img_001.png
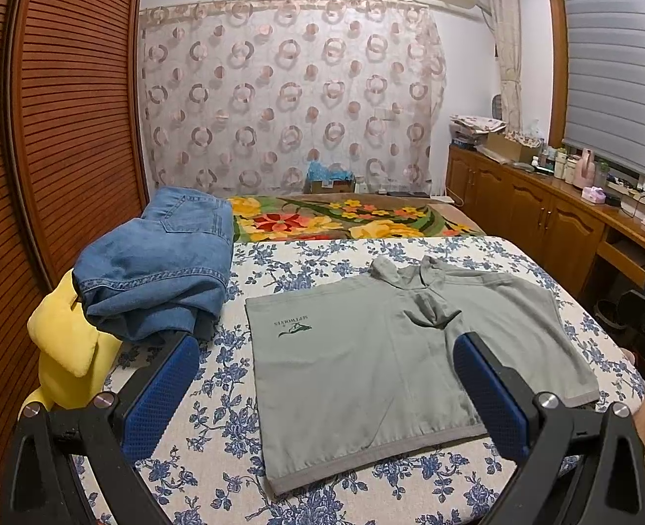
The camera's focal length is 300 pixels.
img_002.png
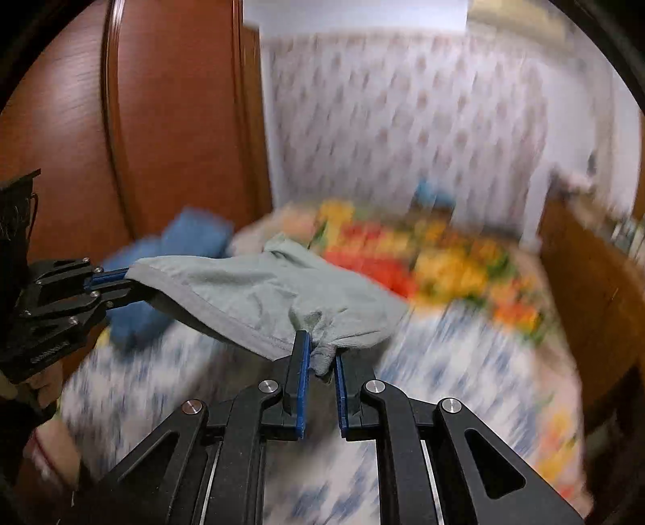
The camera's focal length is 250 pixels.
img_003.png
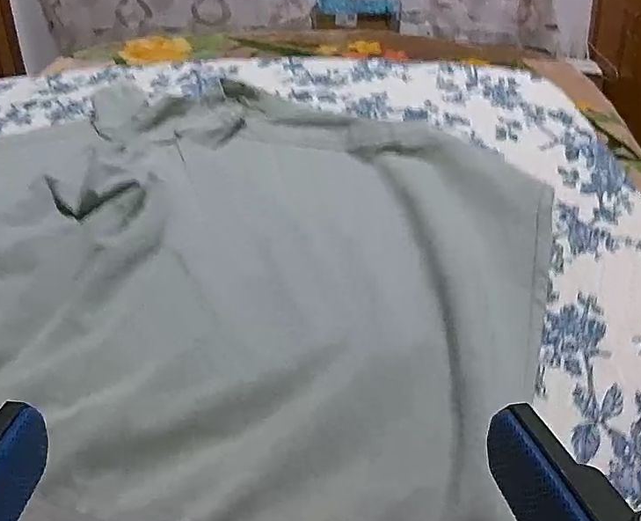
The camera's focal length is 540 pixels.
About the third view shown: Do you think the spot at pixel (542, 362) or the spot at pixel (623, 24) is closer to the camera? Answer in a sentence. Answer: Measured from the camera, the closer of the spot at pixel (542, 362) and the spot at pixel (623, 24) is the spot at pixel (542, 362).
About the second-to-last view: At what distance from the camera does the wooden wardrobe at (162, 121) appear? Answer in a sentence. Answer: The depth at the wooden wardrobe at (162, 121) is 0.66 m.
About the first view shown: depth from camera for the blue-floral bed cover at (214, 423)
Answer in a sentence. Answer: The estimated depth of the blue-floral bed cover at (214, 423) from the camera is 0.23 m.
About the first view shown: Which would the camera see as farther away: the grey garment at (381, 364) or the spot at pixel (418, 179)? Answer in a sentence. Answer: Of the two, the grey garment at (381, 364) and the spot at pixel (418, 179), the farther is the spot at pixel (418, 179).
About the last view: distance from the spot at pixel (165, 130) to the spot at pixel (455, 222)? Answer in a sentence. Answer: As the crow flies, the spot at pixel (165, 130) to the spot at pixel (455, 222) is 0.19 m.
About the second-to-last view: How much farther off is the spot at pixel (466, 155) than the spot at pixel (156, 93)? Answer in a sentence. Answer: The difference in camera distance, the spot at pixel (466, 155) minus the spot at pixel (156, 93), is 0.88 m.
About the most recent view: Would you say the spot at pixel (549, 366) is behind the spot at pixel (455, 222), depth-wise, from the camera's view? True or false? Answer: False.
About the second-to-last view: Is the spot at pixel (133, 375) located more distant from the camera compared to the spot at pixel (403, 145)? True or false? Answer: False.
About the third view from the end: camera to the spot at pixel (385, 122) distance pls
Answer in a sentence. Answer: The z-distance from the camera to the spot at pixel (385, 122) is 1.98 m.
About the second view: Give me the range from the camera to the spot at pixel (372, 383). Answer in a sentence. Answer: In camera coordinates, the spot at pixel (372, 383) has a depth of 0.08 m.
